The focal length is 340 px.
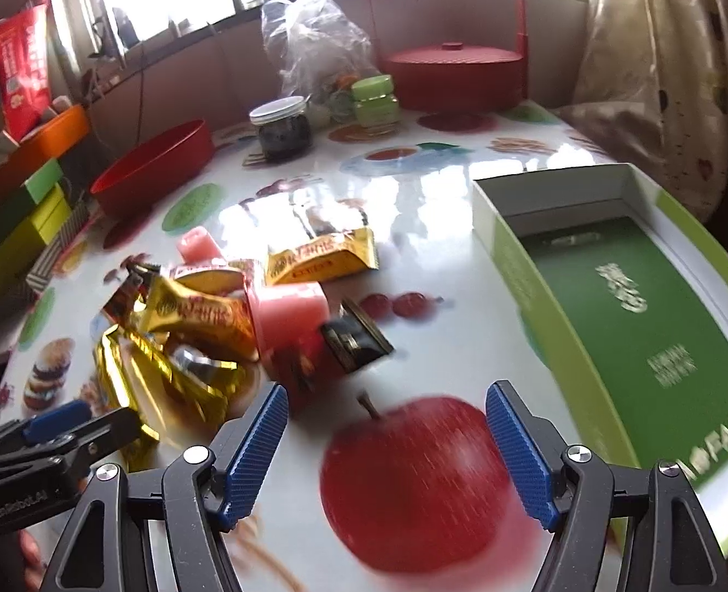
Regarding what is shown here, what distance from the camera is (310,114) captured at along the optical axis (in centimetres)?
40.5

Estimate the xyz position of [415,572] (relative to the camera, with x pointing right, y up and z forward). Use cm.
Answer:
(1.9, -10.9, 9.9)

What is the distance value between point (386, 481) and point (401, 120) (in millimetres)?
407

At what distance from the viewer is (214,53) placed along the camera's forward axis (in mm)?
472

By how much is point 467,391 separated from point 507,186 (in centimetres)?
13.7

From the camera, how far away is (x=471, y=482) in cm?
12.0

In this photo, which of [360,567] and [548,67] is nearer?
[360,567]

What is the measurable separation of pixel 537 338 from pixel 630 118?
575 mm

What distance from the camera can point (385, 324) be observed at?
7.22 inches

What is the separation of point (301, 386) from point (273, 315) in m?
0.037

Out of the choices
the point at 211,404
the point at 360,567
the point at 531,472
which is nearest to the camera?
the point at 531,472

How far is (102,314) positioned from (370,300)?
256 mm

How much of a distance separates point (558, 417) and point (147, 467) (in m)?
0.216

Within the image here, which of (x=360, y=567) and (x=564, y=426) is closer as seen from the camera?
(x=360, y=567)

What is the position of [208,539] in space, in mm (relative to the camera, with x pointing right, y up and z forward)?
(-31, -47, 48)

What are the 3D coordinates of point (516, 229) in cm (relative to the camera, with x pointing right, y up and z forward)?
(10.3, 4.6, 21.0)

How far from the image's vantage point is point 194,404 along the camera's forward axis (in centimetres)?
15.9

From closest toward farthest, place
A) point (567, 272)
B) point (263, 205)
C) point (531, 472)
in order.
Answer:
point (531, 472), point (567, 272), point (263, 205)

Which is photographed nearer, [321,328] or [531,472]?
[531,472]

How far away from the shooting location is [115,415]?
12.9cm

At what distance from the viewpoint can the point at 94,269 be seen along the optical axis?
30.9 cm

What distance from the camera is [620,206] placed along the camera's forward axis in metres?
0.205

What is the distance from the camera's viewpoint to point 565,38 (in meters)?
0.458
